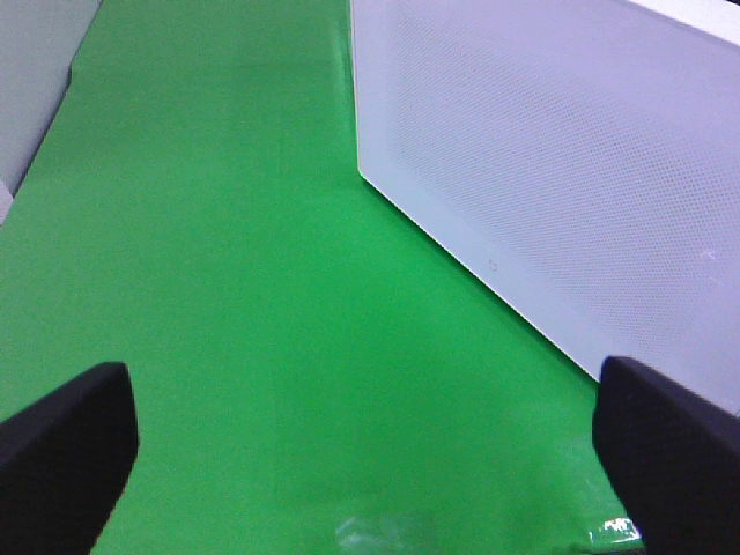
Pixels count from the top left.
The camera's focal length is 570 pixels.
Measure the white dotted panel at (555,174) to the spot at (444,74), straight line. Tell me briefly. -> 105 mm
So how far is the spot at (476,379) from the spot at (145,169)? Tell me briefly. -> roughly 404 mm
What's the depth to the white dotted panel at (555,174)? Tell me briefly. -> Looks like 345 mm.
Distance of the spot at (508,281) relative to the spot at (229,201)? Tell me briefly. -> Just about 280 mm.
